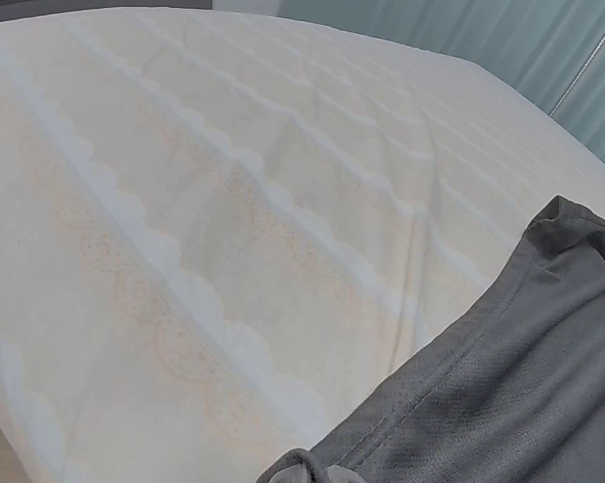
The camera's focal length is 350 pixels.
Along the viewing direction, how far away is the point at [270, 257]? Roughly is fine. 16 cm.
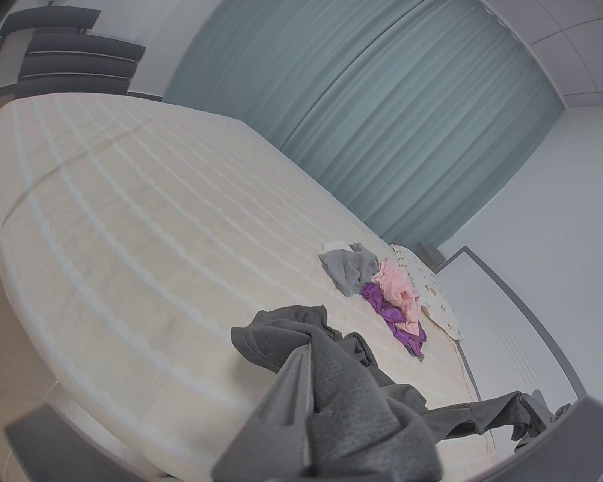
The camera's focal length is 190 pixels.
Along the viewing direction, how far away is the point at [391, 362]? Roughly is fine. 41 cm.
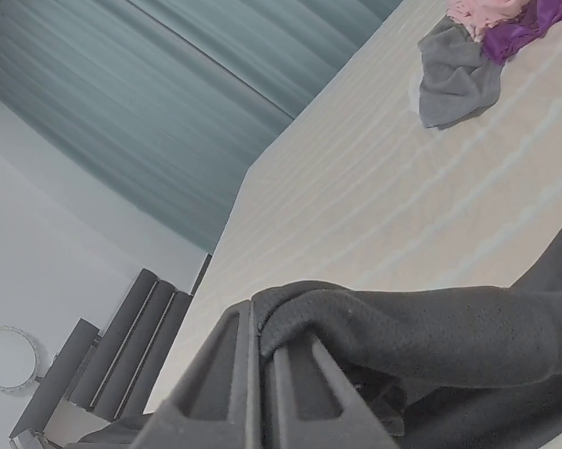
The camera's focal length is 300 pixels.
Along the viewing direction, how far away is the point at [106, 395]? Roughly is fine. 178 cm.
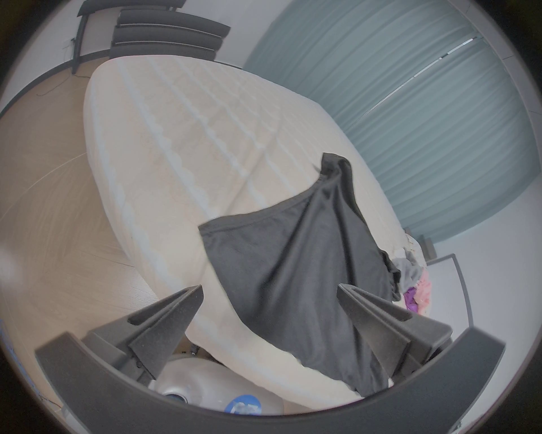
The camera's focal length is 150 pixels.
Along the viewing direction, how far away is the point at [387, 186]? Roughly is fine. 130 cm.
